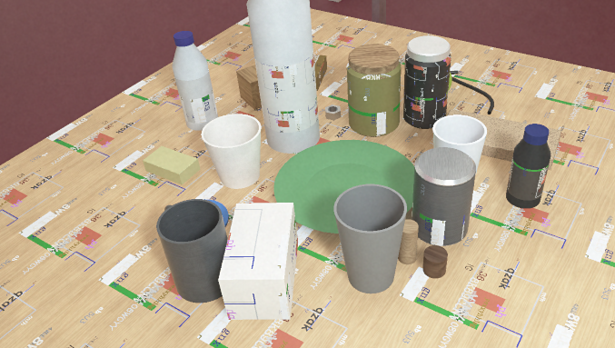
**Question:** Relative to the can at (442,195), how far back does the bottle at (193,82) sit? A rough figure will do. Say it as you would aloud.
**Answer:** Two hundred fifty-three millimetres

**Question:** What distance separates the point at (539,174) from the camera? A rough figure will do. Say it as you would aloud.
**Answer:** Seven hundred fifty millimetres

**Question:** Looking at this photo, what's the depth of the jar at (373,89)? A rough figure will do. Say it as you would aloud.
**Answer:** Eight hundred eighty-three millimetres

